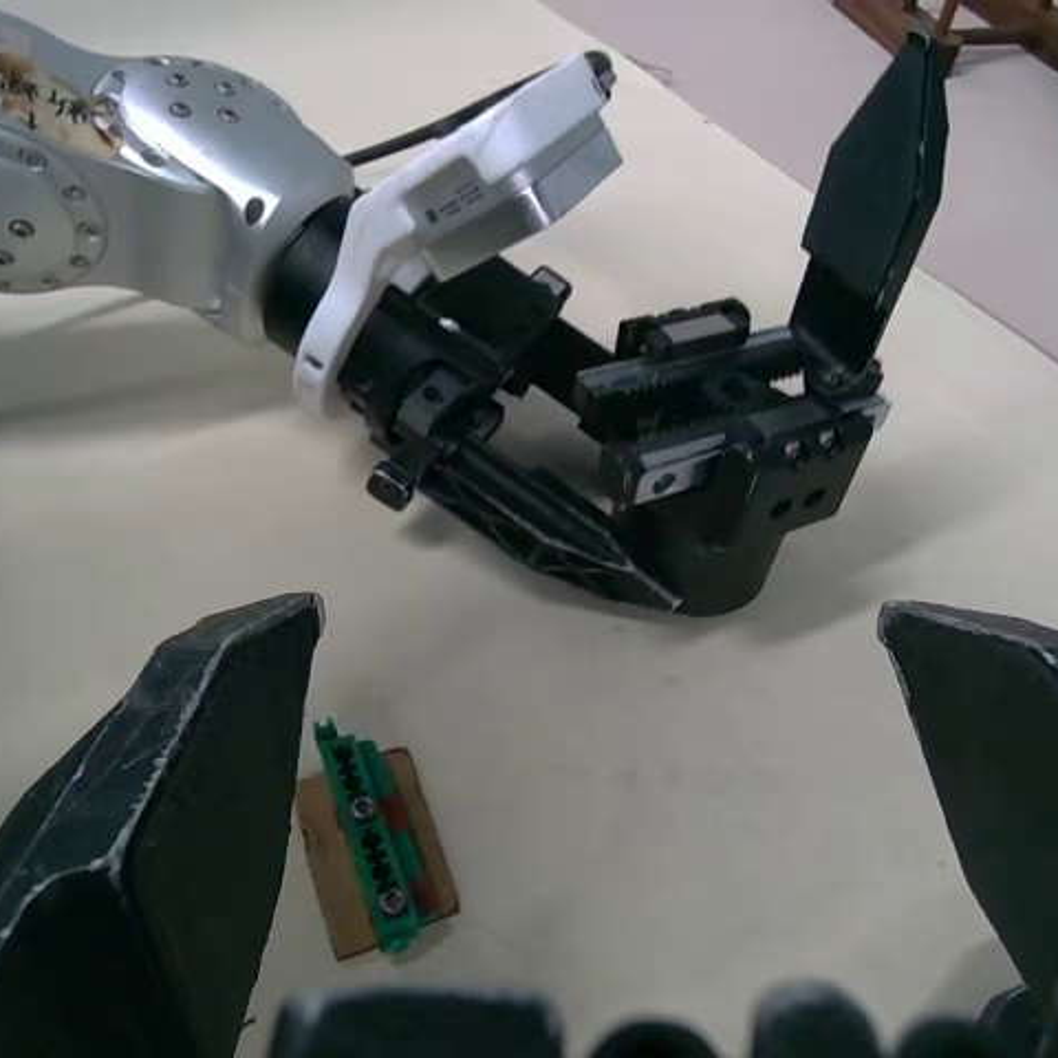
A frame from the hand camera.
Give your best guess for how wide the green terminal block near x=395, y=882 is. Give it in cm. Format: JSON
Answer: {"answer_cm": 1.3}
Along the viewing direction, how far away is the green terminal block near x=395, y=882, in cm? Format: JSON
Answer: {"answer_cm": 18.3}
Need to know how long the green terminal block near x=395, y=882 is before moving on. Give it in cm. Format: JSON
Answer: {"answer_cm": 4.5}
